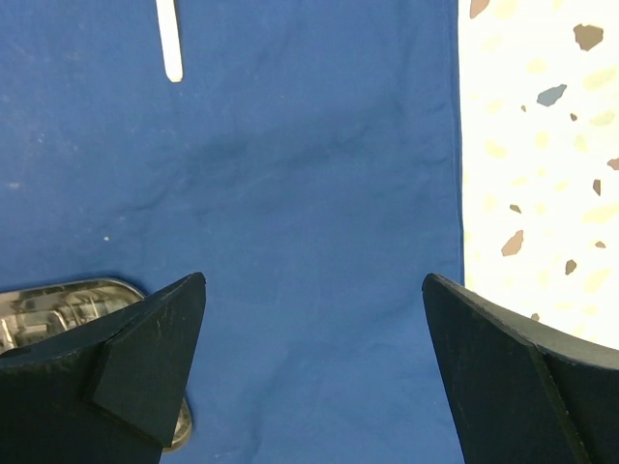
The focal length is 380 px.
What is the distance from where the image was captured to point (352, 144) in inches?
9.85

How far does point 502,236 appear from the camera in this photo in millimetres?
273

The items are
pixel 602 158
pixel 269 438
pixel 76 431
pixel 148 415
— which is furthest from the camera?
pixel 269 438

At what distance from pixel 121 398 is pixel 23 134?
246 millimetres

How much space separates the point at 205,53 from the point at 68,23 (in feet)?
0.281

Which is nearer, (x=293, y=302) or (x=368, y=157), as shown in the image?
(x=368, y=157)

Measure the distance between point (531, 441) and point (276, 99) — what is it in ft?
0.729

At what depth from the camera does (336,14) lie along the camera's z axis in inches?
8.99

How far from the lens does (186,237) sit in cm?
26.9

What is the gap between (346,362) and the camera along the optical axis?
299mm

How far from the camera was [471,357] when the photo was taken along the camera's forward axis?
10.5cm

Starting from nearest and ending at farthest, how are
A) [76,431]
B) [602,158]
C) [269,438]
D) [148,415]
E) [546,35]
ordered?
[76,431] < [148,415] < [546,35] < [602,158] < [269,438]

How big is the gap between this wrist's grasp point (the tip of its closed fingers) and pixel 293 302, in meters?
0.138

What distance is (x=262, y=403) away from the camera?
310 mm

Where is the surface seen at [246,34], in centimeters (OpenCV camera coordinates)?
(-4.4, -12.5, 23.2)

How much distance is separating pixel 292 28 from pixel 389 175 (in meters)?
0.110

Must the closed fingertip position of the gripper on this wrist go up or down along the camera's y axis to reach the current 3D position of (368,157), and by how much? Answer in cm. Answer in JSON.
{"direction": "up", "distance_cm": 7.2}

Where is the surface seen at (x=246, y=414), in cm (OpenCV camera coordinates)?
(-5.9, 14.6, 31.3)

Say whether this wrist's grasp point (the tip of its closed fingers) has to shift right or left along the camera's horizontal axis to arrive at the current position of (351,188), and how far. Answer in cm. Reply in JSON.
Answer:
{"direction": "right", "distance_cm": 2.5}

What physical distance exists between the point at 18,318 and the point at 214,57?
0.807ft

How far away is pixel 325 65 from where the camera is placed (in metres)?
0.236

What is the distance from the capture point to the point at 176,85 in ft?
0.789

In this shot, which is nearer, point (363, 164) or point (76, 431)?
point (76, 431)

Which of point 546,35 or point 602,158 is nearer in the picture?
point 546,35

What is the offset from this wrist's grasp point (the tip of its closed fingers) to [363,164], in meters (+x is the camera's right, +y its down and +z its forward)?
(0.032, -0.067, 0.105)

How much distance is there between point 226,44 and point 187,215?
114mm

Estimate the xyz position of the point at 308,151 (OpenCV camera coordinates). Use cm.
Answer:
(-0.6, -5.7, 25.2)
